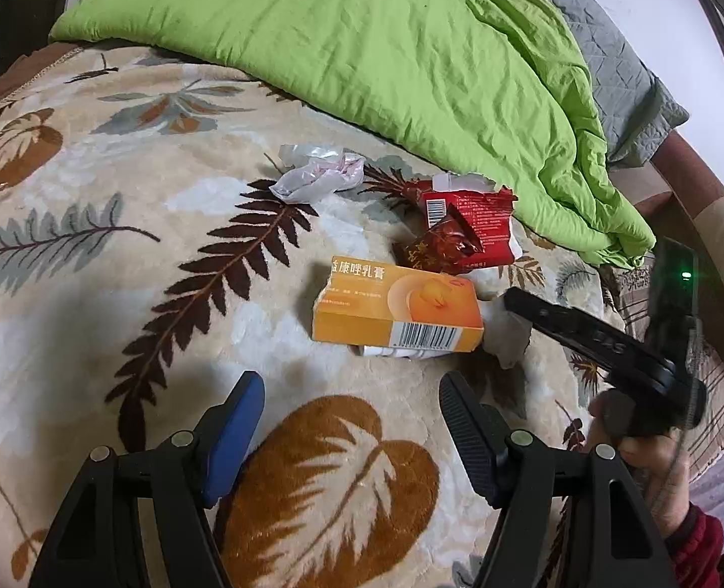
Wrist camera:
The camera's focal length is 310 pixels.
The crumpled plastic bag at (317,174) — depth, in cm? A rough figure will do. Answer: 21 centimetres.
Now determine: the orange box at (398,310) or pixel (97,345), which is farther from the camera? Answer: The orange box at (398,310).
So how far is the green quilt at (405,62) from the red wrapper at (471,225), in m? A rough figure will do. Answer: 0.29 metres.
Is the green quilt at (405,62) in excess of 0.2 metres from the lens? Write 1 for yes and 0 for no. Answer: 1
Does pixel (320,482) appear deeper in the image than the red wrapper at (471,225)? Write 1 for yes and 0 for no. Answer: 0
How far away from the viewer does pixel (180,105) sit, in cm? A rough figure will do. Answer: 23 centimetres.
